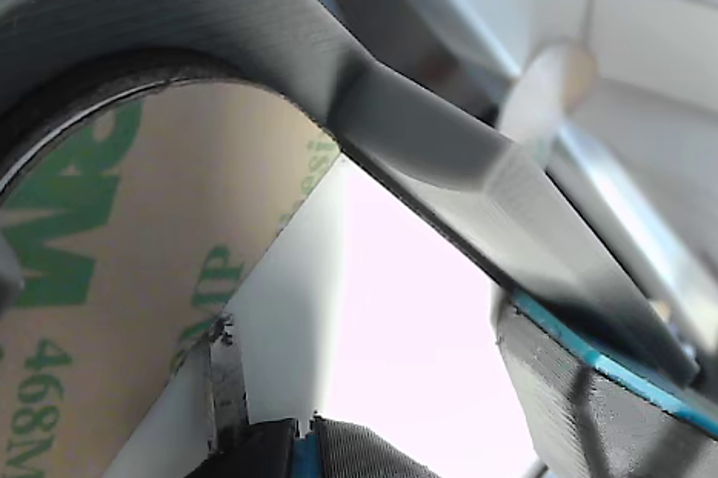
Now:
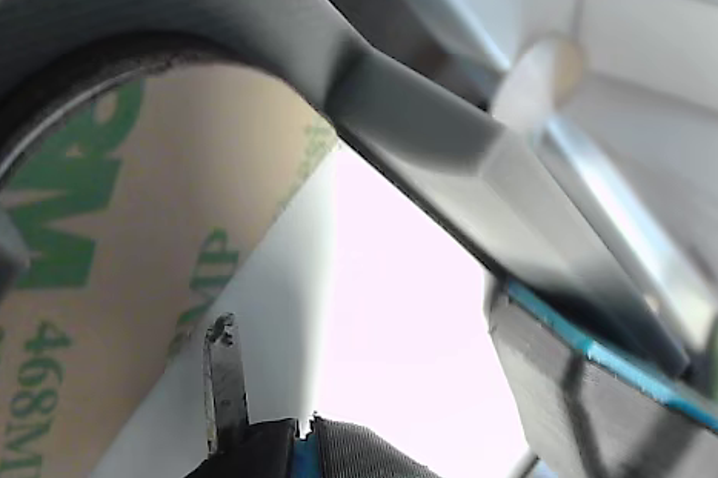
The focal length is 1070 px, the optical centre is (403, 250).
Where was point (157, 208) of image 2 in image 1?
[157, 225]
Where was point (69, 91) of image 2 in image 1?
[67, 109]
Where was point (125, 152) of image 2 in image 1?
[123, 170]
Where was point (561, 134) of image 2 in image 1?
[572, 140]
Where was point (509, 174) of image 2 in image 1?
[513, 189]
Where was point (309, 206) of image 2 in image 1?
[315, 219]
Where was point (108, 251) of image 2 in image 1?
[108, 268]
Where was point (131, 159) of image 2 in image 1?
[130, 176]
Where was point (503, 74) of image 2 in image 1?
[513, 80]
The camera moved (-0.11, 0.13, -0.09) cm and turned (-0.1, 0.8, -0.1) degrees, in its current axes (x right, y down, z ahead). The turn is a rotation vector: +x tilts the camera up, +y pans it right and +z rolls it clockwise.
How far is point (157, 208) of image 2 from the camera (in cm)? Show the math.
In image 1: (157, 225)
Lens distortion: small
Without the rotation = (157, 225) rotated by (0.1, -0.8, 0.1) degrees = (141, 223)
Shift in x = 141 - 157 = -16 px
Pixels from centre = 141 - 403 = -262 px
Depth = (focal length · move right - pixels from centre · move ahead) / shift = (1070 · (-0.11) - (-262) · (-0.09)) / (-16) = (-117.7 - 23.58) / (-16) = -141.28 / (-16) = 8.8 cm
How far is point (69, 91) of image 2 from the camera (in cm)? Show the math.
In image 1: (67, 109)
Lens distortion: too large to triangulate
Depth ≈ 8.7 cm
